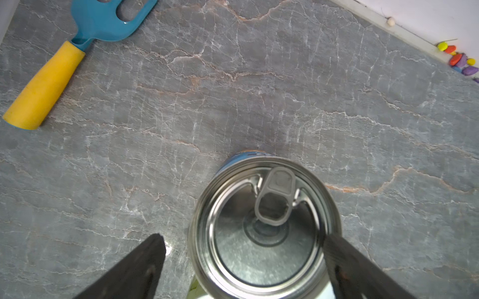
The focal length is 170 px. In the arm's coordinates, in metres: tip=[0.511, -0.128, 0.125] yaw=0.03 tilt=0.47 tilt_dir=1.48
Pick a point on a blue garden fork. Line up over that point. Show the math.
Blue garden fork: at (98, 23)
Where the gripper would land: (241, 242)
Error right in the image ≈ -0.153 m
Error up in the image ≈ 0.181 m
Image right, in the arm's axes = (cos(yaw), sin(yaw)) = (cos(0.03), sin(0.03)) = (1.000, 0.030)
Image up, in the arm's axes = (-sin(yaw), cos(yaw)) = (-0.030, 1.000)
Move = error right · image right + error up · image up = -0.153 · (1.000, 0.030) + 0.181 · (-0.030, 1.000) = (-0.158, 0.176) m
New position = tip + move = (0.511, -0.128) + (-0.158, 0.176) = (0.353, 0.048) m
Length of the move = √((-0.158)² + 0.176²) = 0.237 m
Lined up to begin with (within 0.02 m)? 0.237 ≥ 0.02, so no
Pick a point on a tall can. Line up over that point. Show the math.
Tall can: at (267, 215)
Where the gripper would land: (241, 242)
Error right in the image ≈ 0.014 m
Error up in the image ≈ 0.014 m
Image right, in the arm's axes = (cos(yaw), sin(yaw)) = (cos(0.03), sin(0.03)) = (1.000, 0.030)
Image up, in the arm's axes = (-sin(yaw), cos(yaw)) = (-0.030, 1.000)
Move = error right · image right + error up · image up = 0.014 · (1.000, 0.030) + 0.014 · (-0.030, 1.000) = (0.014, 0.014) m
New position = tip + move = (0.511, -0.128) + (0.014, 0.014) = (0.525, -0.114) m
Length of the move = √(0.014² + 0.014²) = 0.01980 m
Lined up to begin with (within 0.02 m)? 0.01980 < 0.02, so yes
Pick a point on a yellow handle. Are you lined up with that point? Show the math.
Yellow handle: at (42, 94)
Where the gripper would land: (241, 242)
Error right in the image ≈ -0.208 m
Error up in the image ≈ 0.105 m
Image right, in the arm's axes = (cos(yaw), sin(yaw)) = (cos(0.03), sin(0.03)) = (1.000, 0.030)
Image up, in the arm's axes = (-sin(yaw), cos(yaw)) = (-0.030, 1.000)
Move = error right · image right + error up · image up = -0.208 · (1.000, 0.030) + 0.105 · (-0.030, 1.000) = (-0.211, 0.099) m
New position = tip + move = (0.511, -0.128) + (-0.211, 0.099) = (0.300, -0.029) m
Length of the move = √((-0.211)² + 0.099²) = 0.233 m
Lined up (within 0.02 m)? 0.233 ≥ 0.02, so no
